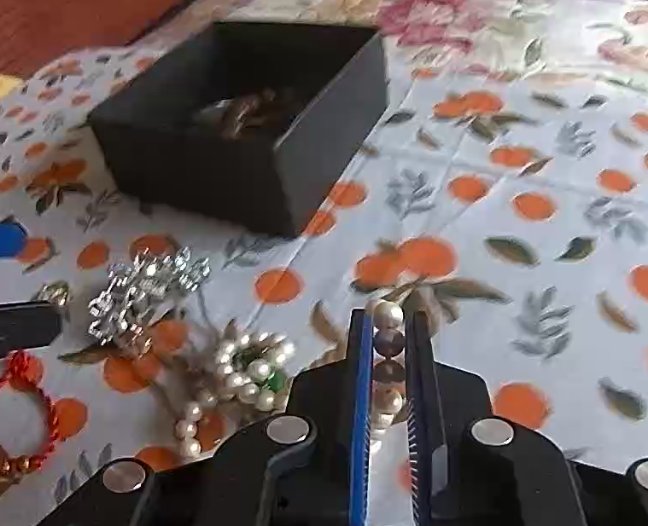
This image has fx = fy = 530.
Prompt: Compare the point at [236, 13] with the point at [67, 279]: which one is closer to the camera?
Response: The point at [67, 279]

Prompt: Looking at this photo, what's the depth of the point at [92, 342] (cm)?
Response: Roughly 22.5 cm

Prompt: Is the point at [541, 485] or the point at [643, 18] the nearer one?
Response: The point at [541, 485]

Prompt: How much distance separates the camera from the point at [538, 452] (cm)?
Response: Roughly 7.3 cm

Prompt: Guess how far the point at [606, 305] is from the lens. Report lengths in cm.
Response: Roughly 19.8 cm

